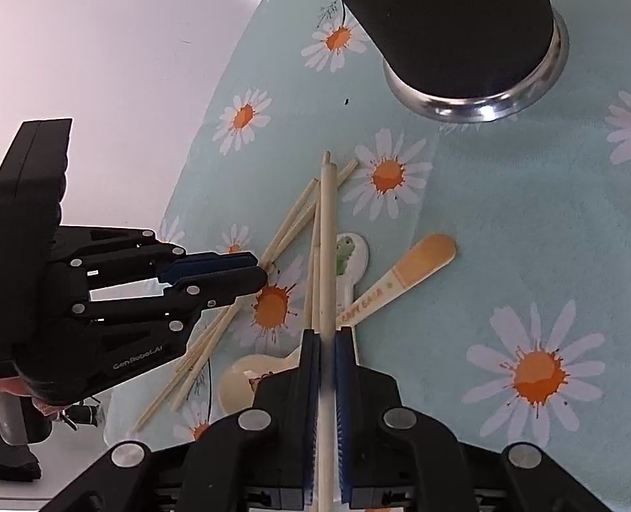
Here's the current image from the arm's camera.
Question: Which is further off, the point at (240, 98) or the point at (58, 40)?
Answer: The point at (58, 40) is further away.

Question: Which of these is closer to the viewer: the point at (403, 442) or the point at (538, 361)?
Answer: It looks like the point at (403, 442) is nearer.

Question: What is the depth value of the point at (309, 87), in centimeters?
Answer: Its depth is about 27 cm.

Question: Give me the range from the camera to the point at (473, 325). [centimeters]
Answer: Somewhere near 18 cm.

